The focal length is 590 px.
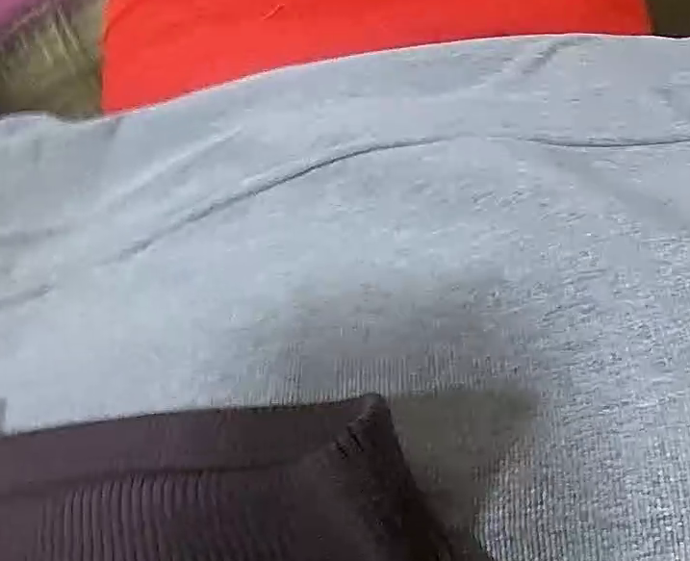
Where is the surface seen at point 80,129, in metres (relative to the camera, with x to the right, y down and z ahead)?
(-0.161, -0.100, 0.335)

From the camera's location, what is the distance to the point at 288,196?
9.53 inches

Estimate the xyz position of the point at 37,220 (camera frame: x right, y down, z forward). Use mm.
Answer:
(-174, -43, 307)

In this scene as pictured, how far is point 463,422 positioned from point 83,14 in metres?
0.717

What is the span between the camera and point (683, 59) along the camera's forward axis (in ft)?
0.810

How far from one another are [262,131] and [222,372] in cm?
14.8

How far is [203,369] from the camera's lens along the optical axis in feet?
0.610

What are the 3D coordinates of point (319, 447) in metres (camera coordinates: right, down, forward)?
(-0.006, 0.040, 0.139)

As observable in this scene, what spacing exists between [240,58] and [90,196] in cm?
13.4

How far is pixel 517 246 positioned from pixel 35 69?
753 millimetres

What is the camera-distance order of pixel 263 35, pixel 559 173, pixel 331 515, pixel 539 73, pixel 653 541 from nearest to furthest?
pixel 653 541 → pixel 331 515 → pixel 559 173 → pixel 539 73 → pixel 263 35

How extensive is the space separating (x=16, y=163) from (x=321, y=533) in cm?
31.1

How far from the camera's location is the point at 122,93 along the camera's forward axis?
16.28 inches

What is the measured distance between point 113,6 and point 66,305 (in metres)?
0.320

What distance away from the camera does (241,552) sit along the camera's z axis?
0.410 ft

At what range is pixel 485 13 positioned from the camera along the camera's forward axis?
0.329 m

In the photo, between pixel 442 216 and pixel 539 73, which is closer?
pixel 442 216

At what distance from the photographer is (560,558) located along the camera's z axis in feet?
0.353

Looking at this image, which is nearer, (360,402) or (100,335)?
(360,402)

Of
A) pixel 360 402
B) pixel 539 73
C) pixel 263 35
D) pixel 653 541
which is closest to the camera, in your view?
pixel 653 541

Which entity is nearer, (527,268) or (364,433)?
(364,433)

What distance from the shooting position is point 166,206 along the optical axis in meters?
0.276

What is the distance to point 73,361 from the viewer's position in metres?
0.218
